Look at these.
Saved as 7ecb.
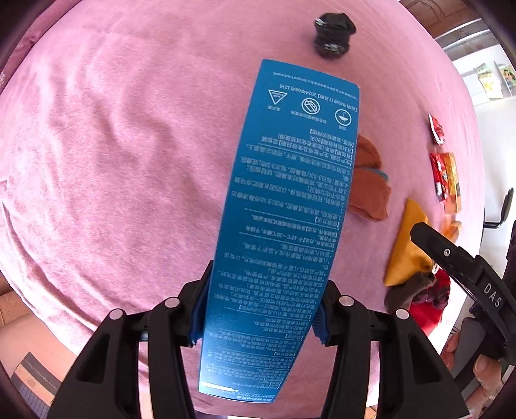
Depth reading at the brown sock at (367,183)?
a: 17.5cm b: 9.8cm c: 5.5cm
a: 17.5cm
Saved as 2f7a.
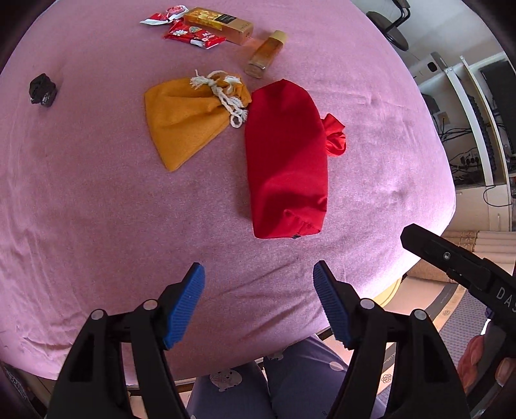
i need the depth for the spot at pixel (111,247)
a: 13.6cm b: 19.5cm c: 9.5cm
b: 19.5cm
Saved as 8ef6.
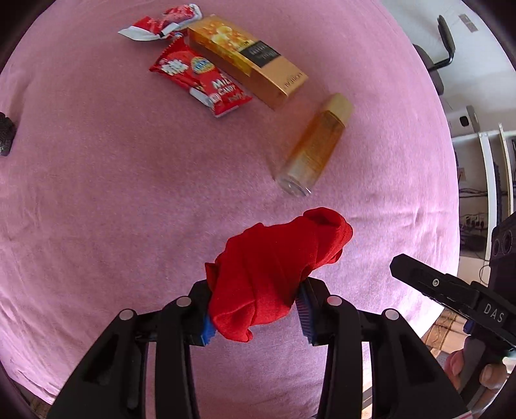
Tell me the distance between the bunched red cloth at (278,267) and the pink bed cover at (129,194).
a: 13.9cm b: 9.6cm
a: 13.9cm
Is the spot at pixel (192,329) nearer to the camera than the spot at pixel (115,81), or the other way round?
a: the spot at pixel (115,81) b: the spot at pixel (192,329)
b: the spot at pixel (192,329)
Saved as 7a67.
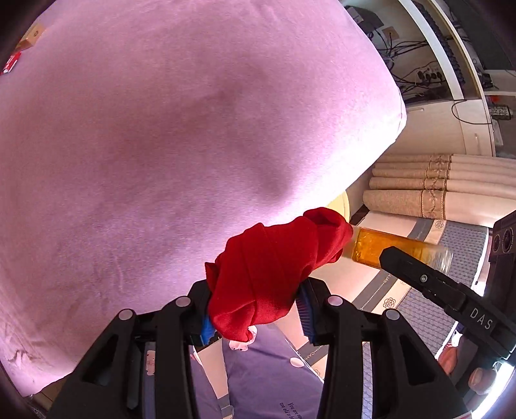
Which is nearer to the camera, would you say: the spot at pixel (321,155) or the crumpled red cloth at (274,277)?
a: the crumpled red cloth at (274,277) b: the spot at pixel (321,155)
a: the crumpled red cloth at (274,277)
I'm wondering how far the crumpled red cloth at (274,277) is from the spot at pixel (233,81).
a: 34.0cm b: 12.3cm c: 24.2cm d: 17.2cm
d: 17.2cm
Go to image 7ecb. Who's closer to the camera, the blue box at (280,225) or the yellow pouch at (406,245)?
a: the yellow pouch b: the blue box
b: the blue box
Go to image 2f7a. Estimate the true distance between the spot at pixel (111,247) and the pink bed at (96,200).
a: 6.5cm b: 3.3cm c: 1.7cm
a: 6.5cm
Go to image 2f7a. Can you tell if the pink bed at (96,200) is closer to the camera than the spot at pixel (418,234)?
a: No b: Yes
a: No
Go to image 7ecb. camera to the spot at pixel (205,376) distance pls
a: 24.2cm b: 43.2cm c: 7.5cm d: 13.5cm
c: 7.5cm
